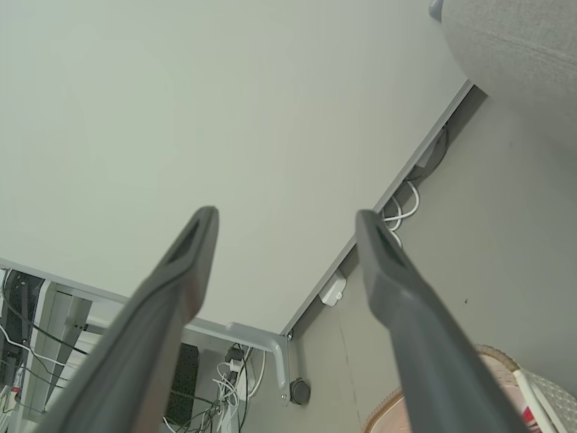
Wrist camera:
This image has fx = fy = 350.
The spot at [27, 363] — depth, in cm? 110.2 centimeters
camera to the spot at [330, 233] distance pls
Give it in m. 0.889 meters
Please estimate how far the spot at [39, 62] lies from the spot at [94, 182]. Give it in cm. 25.5 centimeters
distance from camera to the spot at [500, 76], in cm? 30.8 centimeters
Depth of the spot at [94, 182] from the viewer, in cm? 75.4 centimeters
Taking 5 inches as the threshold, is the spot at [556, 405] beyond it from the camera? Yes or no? yes
